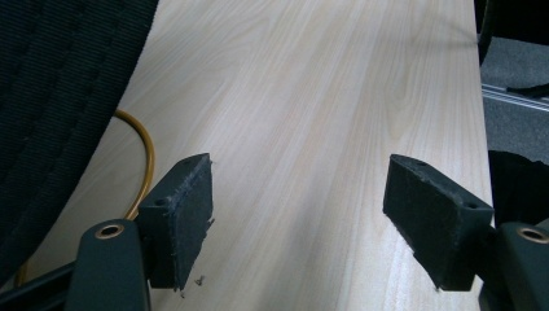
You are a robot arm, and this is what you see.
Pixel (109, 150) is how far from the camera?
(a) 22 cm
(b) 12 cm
(a)
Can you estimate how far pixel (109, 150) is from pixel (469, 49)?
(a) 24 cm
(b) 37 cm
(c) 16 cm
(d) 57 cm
(b)
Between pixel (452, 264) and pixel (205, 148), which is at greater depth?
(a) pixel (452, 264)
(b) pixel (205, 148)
(b)
